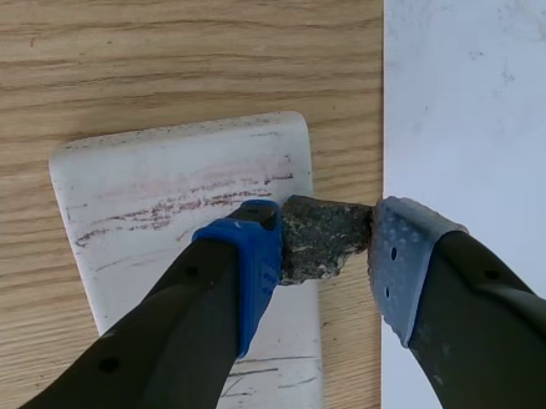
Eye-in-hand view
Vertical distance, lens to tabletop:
0.12m
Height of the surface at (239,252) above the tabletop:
0.03m
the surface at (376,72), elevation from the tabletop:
0.00m
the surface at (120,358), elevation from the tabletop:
0.06m
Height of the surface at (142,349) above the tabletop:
0.06m
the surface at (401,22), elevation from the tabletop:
0.00m
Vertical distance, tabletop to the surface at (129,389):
0.07m
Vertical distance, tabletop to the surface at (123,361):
0.06m
